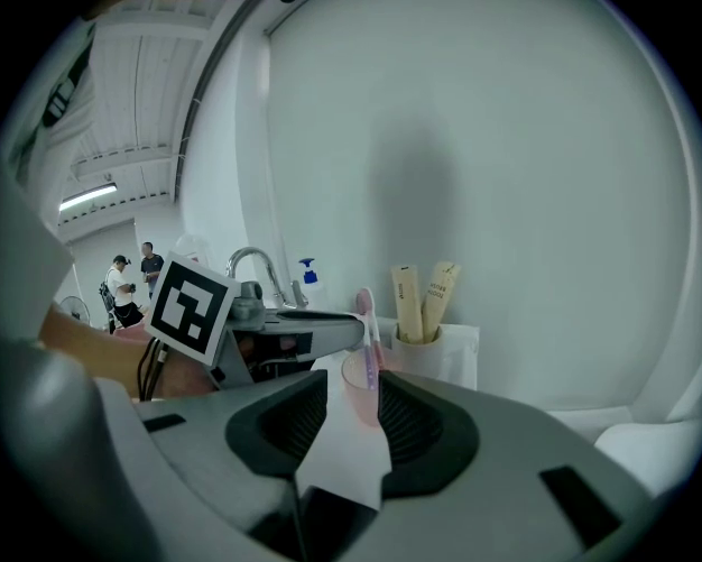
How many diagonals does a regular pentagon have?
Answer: Five
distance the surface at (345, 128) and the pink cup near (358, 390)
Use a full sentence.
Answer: The straight-line distance between the surface at (345, 128) and the pink cup near (358, 390) is 648 mm.
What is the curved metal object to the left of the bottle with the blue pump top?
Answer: It is a faucet.
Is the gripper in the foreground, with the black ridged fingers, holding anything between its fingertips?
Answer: No, its fingers are open and nothing is clamped between them.
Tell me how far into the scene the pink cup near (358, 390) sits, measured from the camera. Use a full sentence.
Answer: The camera depth at the pink cup near (358, 390) is 167 mm.
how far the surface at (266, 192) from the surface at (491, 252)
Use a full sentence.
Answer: Measured point to point, the surface at (266, 192) and the surface at (491, 252) are 864 mm apart.
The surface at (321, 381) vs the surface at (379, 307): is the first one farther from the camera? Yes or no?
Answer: No.
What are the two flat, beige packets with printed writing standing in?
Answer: They are standing in a white cup-like holder.
